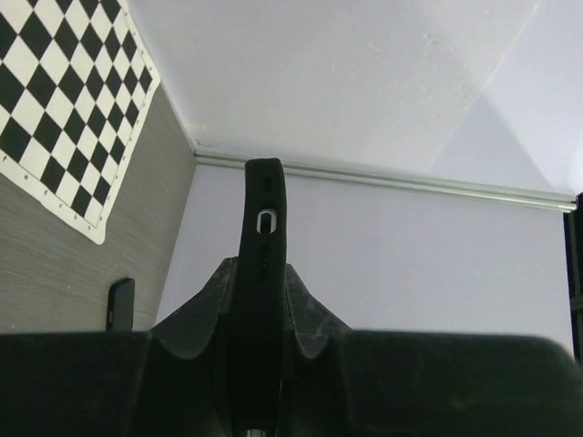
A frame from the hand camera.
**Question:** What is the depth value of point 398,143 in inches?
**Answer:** 35.1 inches or so.

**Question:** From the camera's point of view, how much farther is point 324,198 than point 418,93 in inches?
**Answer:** 11.4 inches.

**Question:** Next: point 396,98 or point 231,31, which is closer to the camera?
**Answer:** Point 231,31 is closer to the camera.

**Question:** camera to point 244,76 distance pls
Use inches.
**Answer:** The camera is 28.9 inches from point 244,76.

